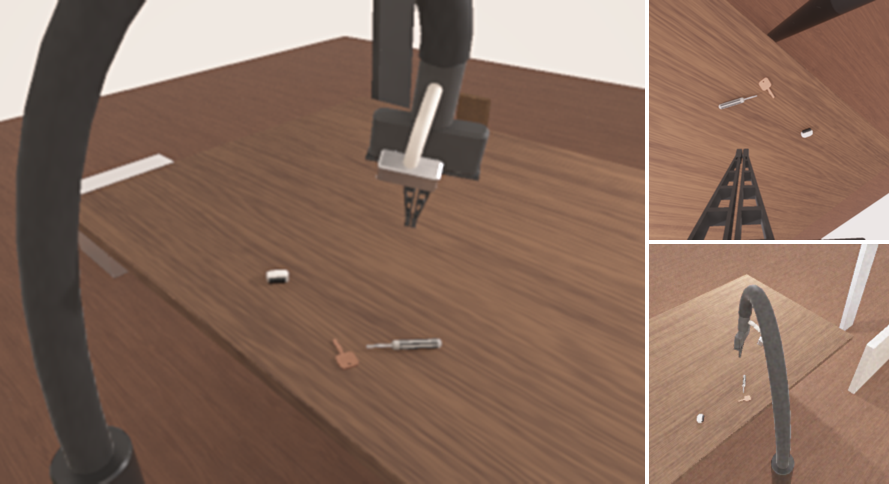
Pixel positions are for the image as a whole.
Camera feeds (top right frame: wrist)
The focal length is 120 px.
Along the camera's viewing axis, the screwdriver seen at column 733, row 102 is 12in out.
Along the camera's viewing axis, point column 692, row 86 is 10in out.
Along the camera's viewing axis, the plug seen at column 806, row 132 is 16in out.
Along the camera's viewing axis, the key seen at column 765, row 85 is 12in out.
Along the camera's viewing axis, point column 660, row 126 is 11in out.
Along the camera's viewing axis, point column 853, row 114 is 18in out.
